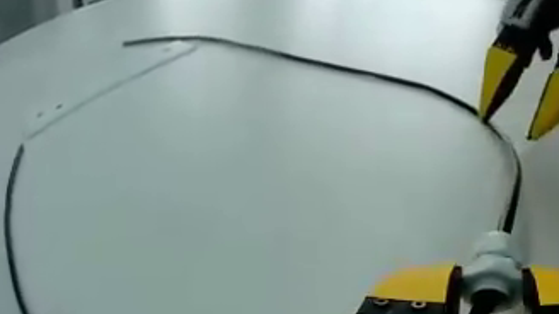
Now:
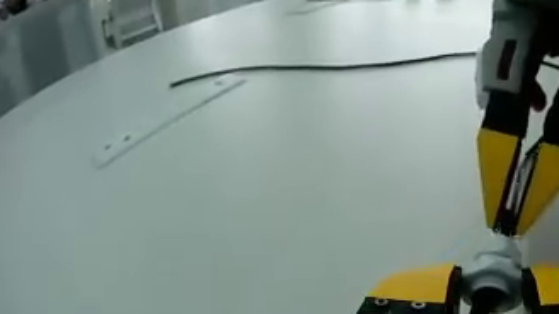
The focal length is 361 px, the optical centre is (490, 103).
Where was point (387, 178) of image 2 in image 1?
[350, 175]
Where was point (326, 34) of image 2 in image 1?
[294, 9]
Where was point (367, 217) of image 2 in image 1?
[324, 224]
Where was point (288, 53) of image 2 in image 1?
[251, 24]
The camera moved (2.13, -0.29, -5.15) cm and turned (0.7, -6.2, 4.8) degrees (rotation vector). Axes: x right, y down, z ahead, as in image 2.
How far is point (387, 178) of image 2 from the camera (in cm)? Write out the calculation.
Match in image 1: (350, 175)
Lens distortion: too large to triangulate
Depth ≈ 32.1 cm
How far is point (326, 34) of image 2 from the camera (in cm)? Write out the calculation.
Match in image 1: (294, 9)
Lens distortion: too large to triangulate
Depth ≈ 72.7 cm
